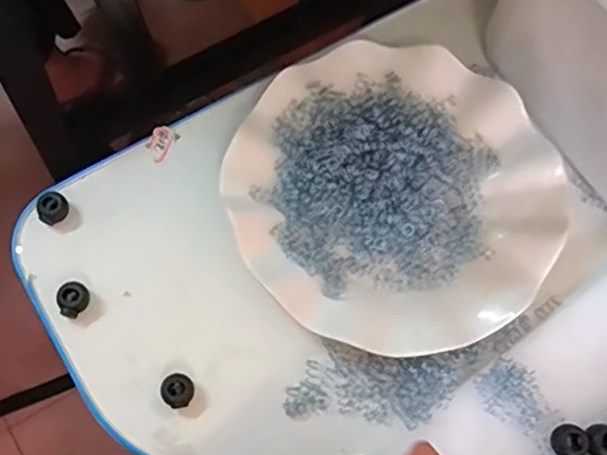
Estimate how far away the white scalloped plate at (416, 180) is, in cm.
37.0
